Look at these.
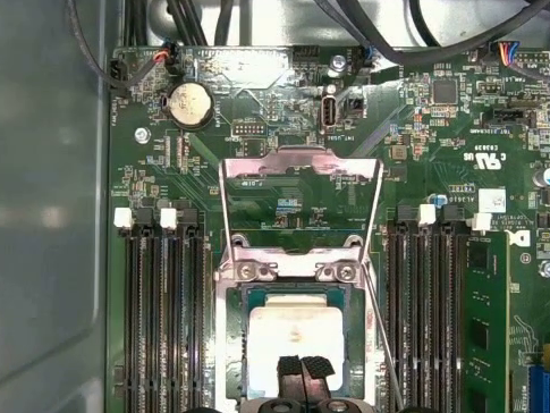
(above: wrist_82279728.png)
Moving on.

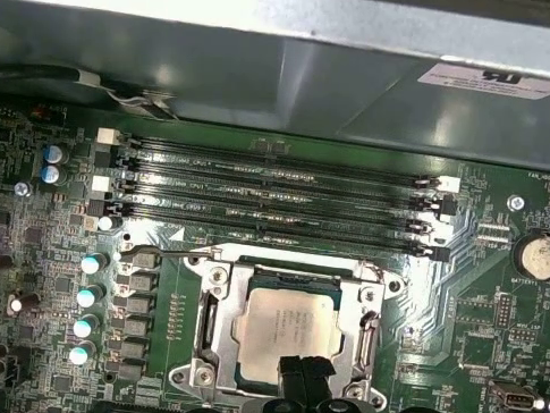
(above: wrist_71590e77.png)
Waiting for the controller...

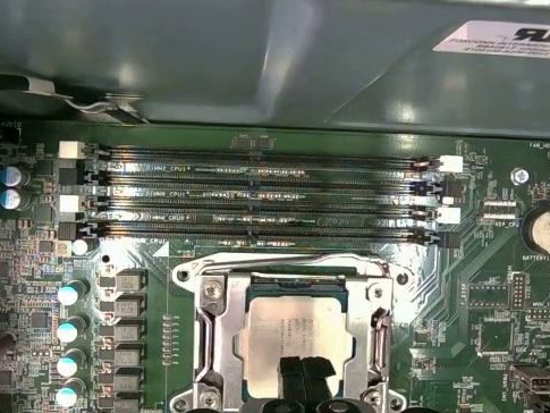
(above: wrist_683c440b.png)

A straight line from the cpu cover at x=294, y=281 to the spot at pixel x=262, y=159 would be 53 millimetres long.
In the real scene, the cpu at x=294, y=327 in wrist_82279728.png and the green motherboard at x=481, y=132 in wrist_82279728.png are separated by 129 millimetres, point to point.
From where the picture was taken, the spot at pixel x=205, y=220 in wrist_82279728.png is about 216 millimetres away.
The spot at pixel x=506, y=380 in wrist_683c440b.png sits 203 millimetres from the camera.
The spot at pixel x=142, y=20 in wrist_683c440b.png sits 88 millimetres from the camera.
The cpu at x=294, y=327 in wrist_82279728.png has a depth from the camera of 206 millimetres.
